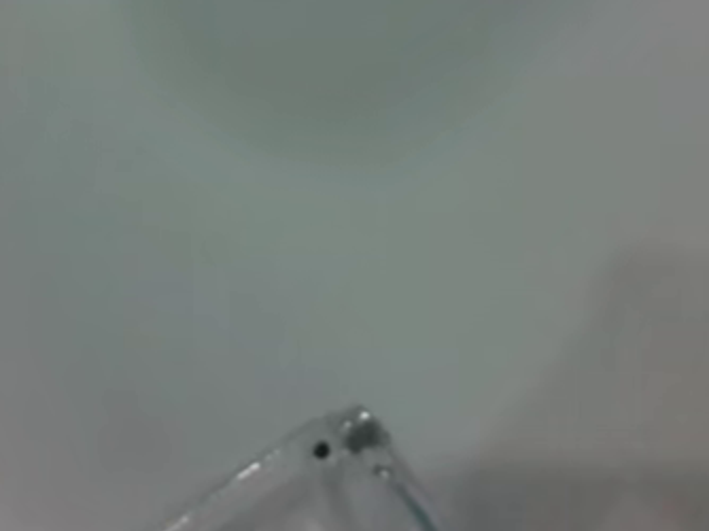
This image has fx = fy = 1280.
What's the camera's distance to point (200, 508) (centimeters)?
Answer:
~19.7 cm
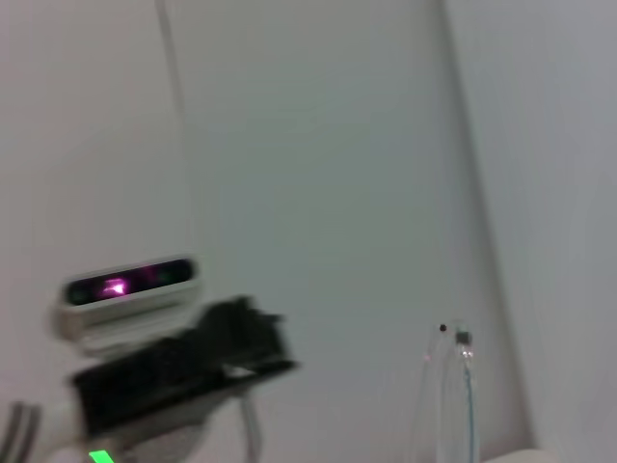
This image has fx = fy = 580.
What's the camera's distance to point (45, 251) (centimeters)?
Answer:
~68.8 cm
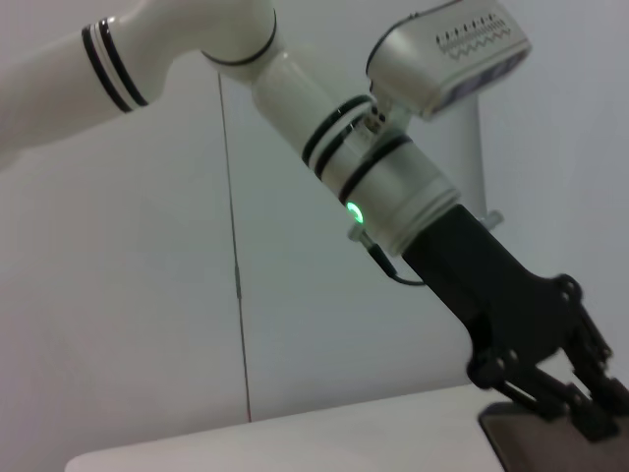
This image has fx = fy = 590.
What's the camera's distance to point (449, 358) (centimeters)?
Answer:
~88.1 cm
